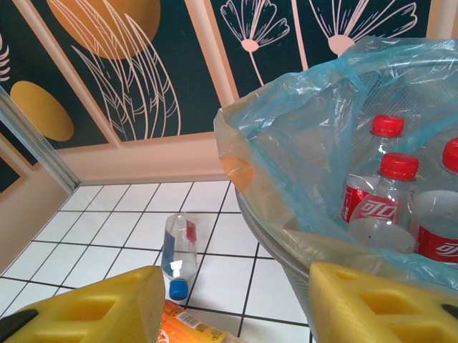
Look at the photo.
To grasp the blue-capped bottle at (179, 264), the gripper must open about 2 inches.
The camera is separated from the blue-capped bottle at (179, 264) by 19 inches.
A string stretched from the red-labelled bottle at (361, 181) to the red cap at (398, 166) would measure 3 inches.
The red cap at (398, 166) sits 10 inches from the camera.
